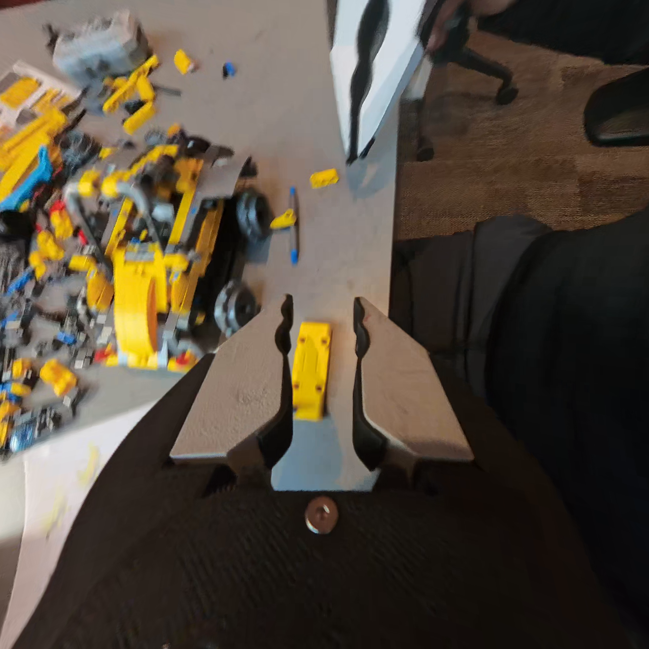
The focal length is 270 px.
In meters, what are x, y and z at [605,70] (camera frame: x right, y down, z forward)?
(1.047, -0.946, 1.016)

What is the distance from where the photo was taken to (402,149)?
42.22 inches

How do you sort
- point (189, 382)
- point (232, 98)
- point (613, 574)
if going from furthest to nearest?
point (232, 98)
point (613, 574)
point (189, 382)

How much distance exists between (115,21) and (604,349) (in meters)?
0.571

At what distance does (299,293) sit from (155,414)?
152 millimetres

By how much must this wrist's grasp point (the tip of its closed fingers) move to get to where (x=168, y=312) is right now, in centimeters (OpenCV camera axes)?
(-10.6, 0.7, 3.3)

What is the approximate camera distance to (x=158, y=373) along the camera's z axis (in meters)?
0.214

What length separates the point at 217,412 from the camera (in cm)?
7.3

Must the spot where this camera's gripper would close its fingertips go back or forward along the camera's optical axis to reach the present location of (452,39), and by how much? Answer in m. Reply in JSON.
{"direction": "forward", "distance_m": 0.075}

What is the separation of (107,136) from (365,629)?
1.493 feet

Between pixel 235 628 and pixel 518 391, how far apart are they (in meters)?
0.250

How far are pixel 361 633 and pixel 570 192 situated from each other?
129.3 centimetres

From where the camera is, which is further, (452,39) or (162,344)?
(452,39)

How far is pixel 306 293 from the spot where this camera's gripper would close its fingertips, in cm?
6.4

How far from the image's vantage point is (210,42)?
33.2cm

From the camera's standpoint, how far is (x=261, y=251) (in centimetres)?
23.2

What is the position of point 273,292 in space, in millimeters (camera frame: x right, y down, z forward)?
(-41, -25, 219)

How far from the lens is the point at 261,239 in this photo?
0.226 m

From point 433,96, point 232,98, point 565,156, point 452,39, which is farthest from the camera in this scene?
point 433,96

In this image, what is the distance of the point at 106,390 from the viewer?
218 mm

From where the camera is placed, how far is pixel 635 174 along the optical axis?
2.926ft

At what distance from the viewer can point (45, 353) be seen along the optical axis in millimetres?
236

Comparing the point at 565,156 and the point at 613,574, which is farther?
the point at 565,156

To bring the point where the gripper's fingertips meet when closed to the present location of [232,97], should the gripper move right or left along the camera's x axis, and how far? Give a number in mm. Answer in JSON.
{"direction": "left", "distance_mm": 100}

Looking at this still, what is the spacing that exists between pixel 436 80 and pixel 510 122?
36.7 cm

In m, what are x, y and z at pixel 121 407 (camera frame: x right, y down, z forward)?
(-0.158, 0.065, 0.211)

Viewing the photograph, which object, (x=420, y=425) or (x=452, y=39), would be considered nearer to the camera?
(x=420, y=425)
